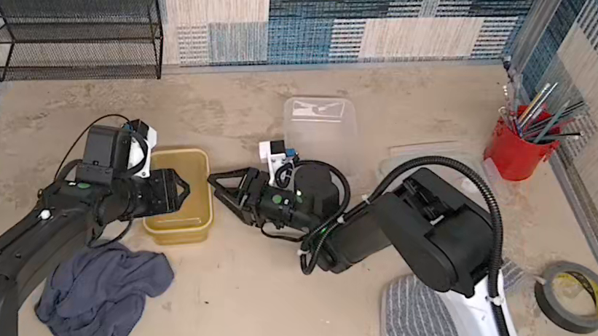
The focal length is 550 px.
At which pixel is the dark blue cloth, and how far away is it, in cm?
(95, 291), 86.5 cm
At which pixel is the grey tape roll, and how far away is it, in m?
(546, 302), 0.869 m
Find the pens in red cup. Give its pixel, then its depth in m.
(540, 117), 1.001 m
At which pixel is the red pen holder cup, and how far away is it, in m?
(515, 157), 1.011 m
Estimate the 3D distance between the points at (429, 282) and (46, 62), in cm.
94.6
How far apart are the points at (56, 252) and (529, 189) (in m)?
0.865
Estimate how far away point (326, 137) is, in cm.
111.5
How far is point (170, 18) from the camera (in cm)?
116.7
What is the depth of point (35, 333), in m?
0.866
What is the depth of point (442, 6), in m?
1.163
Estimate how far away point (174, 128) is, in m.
1.141
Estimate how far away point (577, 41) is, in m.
1.051
